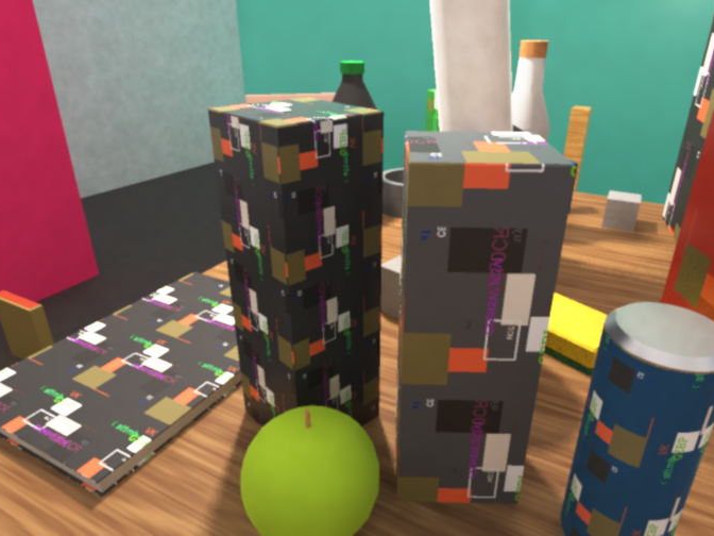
Check if the book at pixel (116, 384) is closer to camera than the box at pixel (303, 251). Yes or no?

no

The spot at pixel (564, 308) or the spot at pixel (346, 329), which one's closer?

spot at pixel (346, 329)

Find the distance between the spot at pixel (713, 471) and the camera. Give it in cm.

32

Tell me how far it is between the box at pixel (303, 251) and the spot at pixel (564, 308). Give it in cm.

28

Is the spot at pixel (291, 141) more remote from the camera than the spot at pixel (709, 355)? Yes or no?

yes

